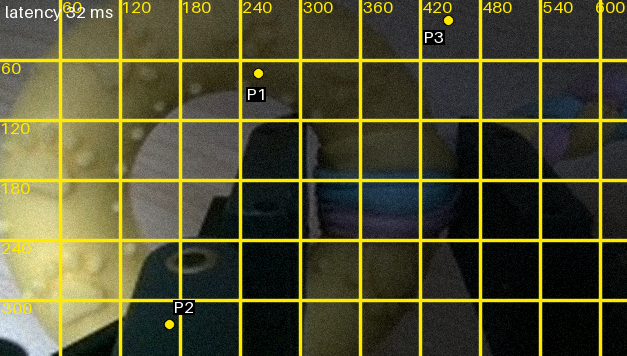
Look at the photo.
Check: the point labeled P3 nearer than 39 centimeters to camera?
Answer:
Yes.
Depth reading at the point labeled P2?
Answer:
6.2 centimeters.
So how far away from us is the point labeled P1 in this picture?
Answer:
9.2 centimeters.
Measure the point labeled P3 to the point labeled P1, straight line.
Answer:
9.6 centimeters.
